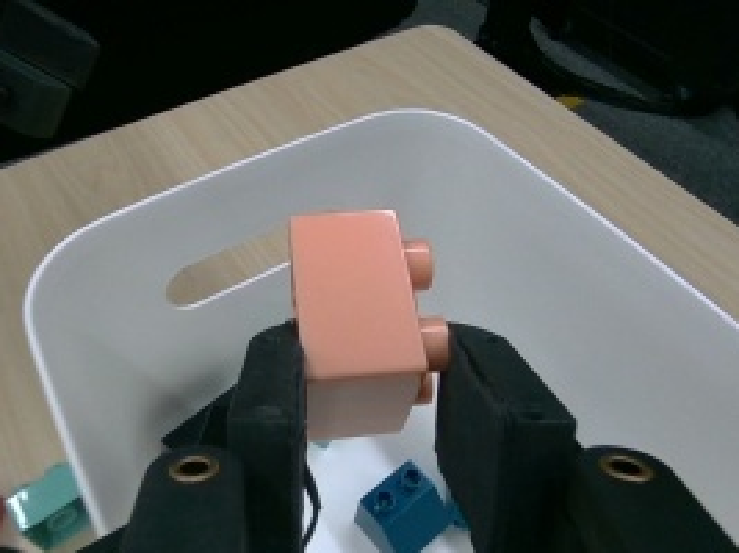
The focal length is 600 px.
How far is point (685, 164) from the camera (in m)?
1.417
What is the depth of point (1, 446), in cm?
31.5
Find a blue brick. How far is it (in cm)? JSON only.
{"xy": [399, 518], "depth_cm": 25.6}
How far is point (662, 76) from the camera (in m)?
1.496
